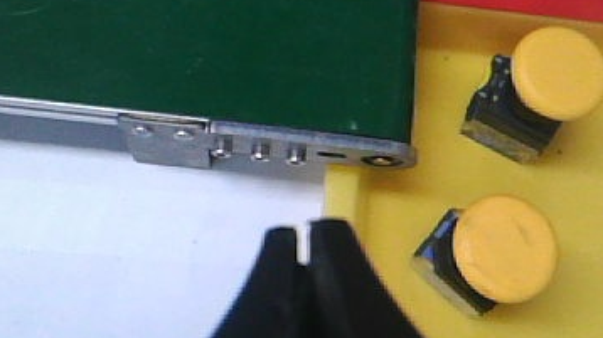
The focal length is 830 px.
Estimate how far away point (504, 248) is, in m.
0.296
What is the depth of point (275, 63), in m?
0.318
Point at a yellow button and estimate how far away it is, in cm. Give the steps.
Location: (502, 241)
Opposite edges: (505, 195), (505, 301)
Apparent size = 301 − 195 = 106 px
Physical size ≈ 3.7 cm
Depth = focal length × physical size ÷ apparent size = 830 × 3.7 ÷ 106 = 29.0 cm
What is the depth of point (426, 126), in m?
0.388
